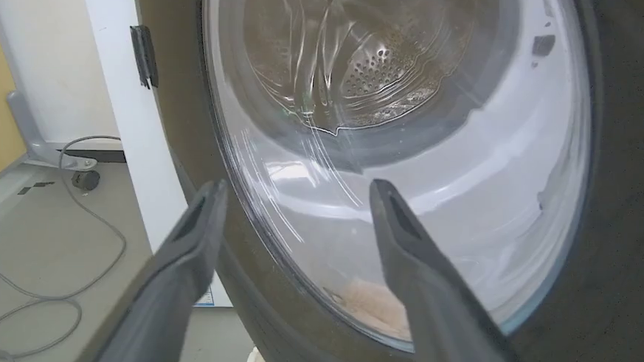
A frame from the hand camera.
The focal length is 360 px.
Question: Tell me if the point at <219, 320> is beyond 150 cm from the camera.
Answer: No

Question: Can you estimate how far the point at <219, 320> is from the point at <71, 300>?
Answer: 30.0 cm

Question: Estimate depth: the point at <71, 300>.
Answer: 66.0 cm

